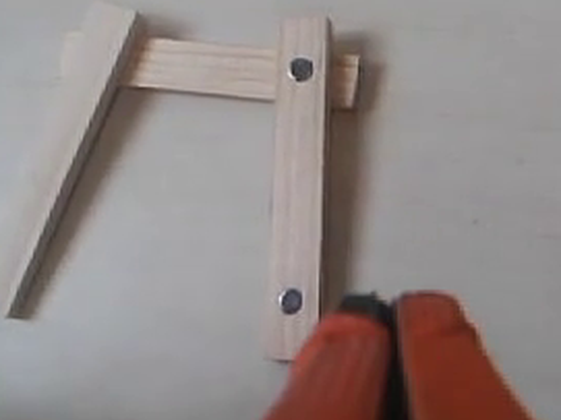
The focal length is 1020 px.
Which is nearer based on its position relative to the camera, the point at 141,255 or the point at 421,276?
the point at 421,276

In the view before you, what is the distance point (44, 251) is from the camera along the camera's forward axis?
36.4 cm

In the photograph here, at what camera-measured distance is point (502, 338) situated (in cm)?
31.0

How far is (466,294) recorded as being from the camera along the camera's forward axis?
1.037ft

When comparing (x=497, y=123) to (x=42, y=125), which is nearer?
(x=497, y=123)

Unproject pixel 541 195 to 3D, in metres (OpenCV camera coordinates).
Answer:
(0.082, -0.004, 0.315)

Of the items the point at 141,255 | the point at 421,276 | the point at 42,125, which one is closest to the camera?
the point at 421,276

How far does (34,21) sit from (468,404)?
0.33 m

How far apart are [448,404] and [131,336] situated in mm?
266

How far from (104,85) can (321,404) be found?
277 millimetres

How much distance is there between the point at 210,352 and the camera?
33.9 cm

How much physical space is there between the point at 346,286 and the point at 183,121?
8.4 cm

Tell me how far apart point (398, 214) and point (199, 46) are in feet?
0.30

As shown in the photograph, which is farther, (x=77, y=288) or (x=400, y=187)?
(x=77, y=288)

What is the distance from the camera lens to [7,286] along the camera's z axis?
0.36 m

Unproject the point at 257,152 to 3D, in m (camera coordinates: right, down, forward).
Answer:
(-0.008, -0.020, 0.349)

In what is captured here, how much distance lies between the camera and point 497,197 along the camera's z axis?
31.9 centimetres

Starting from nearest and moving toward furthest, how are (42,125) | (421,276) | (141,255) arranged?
(421,276)
(141,255)
(42,125)

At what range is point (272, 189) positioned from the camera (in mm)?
342

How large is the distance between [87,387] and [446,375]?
268 millimetres

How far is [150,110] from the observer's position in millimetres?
365

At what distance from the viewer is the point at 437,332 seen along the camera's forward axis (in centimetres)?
10.6

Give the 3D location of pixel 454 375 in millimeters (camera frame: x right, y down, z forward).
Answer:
(16, 15, 96)
